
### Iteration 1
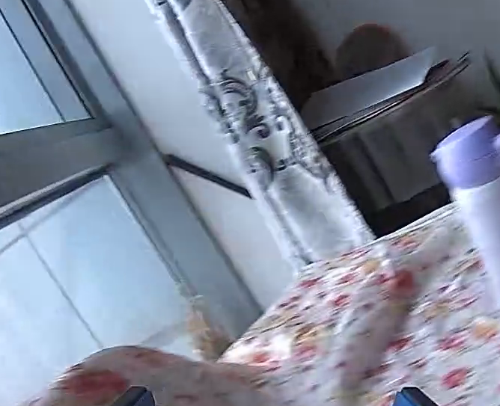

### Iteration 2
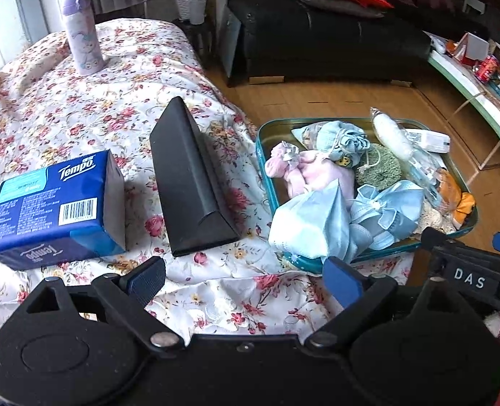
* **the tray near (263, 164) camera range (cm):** 29
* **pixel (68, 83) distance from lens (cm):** 41
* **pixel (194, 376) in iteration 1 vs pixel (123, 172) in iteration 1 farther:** pixel (123, 172) in iteration 1
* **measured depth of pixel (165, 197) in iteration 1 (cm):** 128
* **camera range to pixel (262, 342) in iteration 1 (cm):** 60
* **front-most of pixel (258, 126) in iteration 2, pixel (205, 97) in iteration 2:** pixel (205, 97) in iteration 2
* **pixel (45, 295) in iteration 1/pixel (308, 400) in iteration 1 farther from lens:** pixel (45, 295) in iteration 1
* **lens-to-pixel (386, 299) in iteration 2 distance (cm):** 8
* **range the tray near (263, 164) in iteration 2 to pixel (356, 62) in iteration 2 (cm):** 102
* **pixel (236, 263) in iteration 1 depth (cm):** 130
